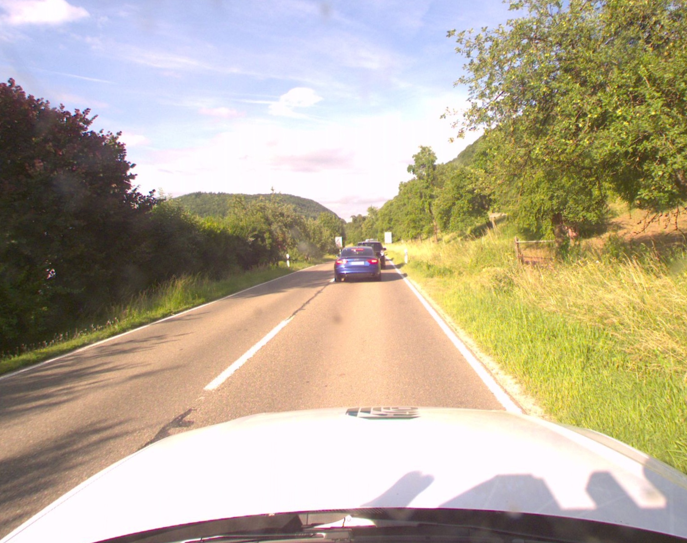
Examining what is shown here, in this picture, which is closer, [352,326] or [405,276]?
[352,326]

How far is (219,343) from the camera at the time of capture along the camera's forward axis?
23.7ft

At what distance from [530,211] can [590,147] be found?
15.3 metres

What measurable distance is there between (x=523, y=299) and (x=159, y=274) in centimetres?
1683

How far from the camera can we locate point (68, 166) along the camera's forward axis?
1278 cm

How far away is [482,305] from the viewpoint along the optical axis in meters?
8.85

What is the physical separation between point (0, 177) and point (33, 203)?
0.92m

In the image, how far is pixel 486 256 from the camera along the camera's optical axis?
1812 cm

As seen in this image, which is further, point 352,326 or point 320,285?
point 320,285

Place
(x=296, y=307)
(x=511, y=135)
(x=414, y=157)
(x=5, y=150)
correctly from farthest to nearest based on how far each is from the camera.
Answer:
(x=414, y=157)
(x=5, y=150)
(x=296, y=307)
(x=511, y=135)

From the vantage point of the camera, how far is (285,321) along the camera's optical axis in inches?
362

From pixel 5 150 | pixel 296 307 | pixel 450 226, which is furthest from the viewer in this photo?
pixel 450 226

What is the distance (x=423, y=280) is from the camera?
16152 millimetres

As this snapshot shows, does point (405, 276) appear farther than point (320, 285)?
Yes

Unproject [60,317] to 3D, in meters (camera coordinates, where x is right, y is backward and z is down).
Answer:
(-8.64, -14.50, 1.34)

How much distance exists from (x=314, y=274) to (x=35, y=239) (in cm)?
1200

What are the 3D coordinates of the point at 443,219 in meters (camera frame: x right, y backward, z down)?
(8.80, -37.45, -4.48)

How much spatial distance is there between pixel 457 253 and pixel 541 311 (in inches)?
621

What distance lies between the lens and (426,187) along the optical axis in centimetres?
4159

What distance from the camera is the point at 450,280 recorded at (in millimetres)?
16028

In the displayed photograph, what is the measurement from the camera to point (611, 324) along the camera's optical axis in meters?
5.88

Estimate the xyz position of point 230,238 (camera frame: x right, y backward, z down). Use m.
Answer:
(-7.05, -28.65, -2.09)

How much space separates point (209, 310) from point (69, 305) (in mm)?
6362
